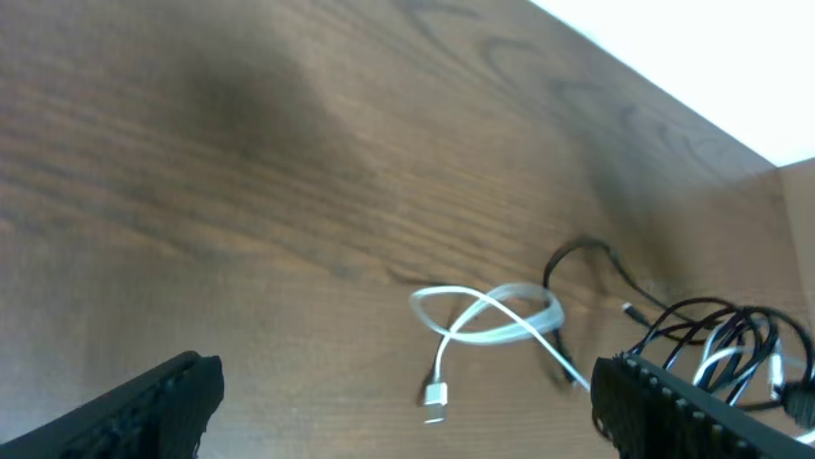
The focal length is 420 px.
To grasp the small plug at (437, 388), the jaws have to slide right.
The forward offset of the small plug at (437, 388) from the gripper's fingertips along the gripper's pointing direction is 0.15 m.
